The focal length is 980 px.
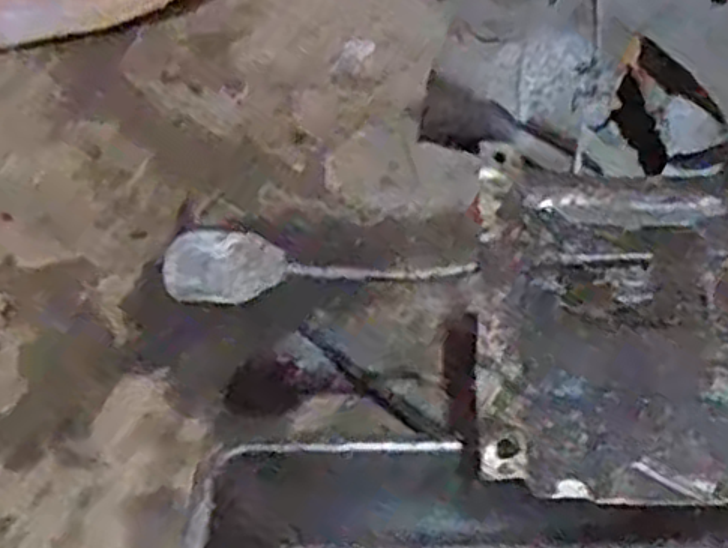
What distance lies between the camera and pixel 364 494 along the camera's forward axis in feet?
2.220

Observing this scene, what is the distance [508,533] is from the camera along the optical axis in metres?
0.665

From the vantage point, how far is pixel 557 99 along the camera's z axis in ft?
3.418

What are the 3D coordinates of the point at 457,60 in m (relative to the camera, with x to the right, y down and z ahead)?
(0.109, -0.241, 1.121)

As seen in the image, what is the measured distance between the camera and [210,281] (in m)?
0.581

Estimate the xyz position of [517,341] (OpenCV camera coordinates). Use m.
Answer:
(0.081, 0.035, 0.504)

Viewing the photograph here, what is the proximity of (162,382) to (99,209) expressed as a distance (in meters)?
0.300

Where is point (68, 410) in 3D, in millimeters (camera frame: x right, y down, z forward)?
(-274, 131, 980)

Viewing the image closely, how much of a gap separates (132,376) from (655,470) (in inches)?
25.09

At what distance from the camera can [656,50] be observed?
39.37 inches

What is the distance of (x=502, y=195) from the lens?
56.6 centimetres

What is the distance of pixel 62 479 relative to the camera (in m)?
0.927

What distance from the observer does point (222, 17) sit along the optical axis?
1.379 metres

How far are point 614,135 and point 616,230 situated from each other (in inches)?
19.34

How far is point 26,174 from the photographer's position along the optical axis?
1205 mm
